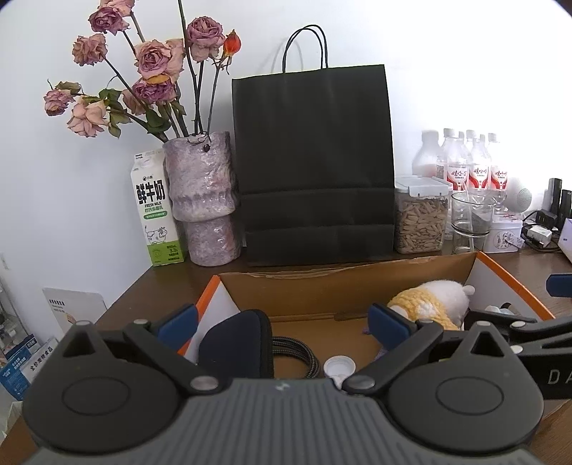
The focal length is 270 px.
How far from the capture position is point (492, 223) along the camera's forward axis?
0.385m

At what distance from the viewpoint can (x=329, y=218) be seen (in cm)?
43.9

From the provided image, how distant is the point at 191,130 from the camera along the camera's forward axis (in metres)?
0.428

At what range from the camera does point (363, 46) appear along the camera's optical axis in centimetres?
41.3

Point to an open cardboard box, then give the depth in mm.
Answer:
(340, 290), 300 mm

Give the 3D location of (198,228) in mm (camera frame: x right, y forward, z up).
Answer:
(-155, 473, 20)

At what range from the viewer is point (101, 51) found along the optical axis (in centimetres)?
29.5

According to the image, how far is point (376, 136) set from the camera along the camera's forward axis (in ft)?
1.234

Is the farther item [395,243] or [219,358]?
[395,243]

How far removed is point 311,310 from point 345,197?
0.200 metres

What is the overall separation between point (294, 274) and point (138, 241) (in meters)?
0.514

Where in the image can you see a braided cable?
(300, 358)

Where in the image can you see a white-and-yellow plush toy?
(429, 300)

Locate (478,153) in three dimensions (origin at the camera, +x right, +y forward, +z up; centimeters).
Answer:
(41.2, 43.1, 18.1)

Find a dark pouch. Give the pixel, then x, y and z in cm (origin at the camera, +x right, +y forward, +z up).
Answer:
[236, 343], at (-3.4, 18.1, -7.5)

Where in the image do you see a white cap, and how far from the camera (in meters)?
[340, 367], 0.230 meters

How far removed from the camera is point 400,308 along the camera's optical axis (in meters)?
0.221

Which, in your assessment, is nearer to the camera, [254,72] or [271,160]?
[271,160]

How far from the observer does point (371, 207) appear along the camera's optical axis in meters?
0.419

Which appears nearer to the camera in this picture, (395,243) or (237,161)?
(237,161)

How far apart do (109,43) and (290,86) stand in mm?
518

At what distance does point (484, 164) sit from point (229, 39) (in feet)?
1.746
